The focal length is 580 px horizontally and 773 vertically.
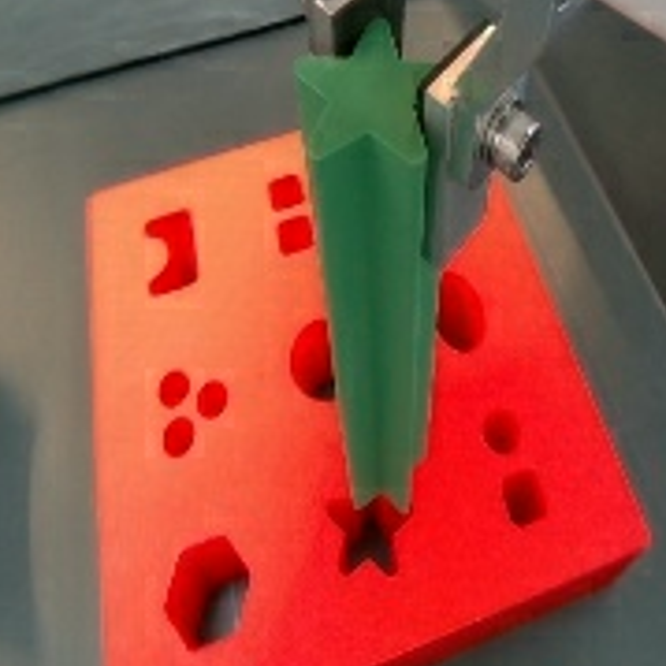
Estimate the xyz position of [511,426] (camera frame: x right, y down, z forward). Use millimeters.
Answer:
(85, 33, 273)

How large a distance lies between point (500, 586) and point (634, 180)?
0.741 feet

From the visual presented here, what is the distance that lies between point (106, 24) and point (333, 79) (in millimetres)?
394

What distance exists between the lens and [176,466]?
271 mm

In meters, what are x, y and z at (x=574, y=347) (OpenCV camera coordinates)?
(0.144, 0.007, 0.336)

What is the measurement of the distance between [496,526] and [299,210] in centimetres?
16.5

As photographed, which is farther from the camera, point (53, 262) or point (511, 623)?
point (53, 262)

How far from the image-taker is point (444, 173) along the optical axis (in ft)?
0.400

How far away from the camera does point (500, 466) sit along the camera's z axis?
260mm

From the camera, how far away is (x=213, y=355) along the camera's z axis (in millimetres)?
293

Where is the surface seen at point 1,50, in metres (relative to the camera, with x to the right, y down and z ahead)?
(-0.248, -0.160, 0.445)

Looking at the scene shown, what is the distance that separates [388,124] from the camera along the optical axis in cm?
11.8

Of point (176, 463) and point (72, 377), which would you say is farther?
point (72, 377)

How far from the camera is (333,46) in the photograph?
130mm

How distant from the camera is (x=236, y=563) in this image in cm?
27.9

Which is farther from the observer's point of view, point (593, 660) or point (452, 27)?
point (452, 27)

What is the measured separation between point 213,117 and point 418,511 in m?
0.281

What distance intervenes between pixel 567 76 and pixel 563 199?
0.075 metres

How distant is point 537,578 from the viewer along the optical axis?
0.788 ft

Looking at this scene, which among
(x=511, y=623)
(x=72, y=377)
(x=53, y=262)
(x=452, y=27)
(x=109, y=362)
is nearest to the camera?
(x=511, y=623)

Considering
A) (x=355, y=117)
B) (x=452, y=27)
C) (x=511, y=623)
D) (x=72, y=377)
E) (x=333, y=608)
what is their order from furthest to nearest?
1. (x=452, y=27)
2. (x=72, y=377)
3. (x=511, y=623)
4. (x=333, y=608)
5. (x=355, y=117)

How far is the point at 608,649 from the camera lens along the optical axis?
0.271m
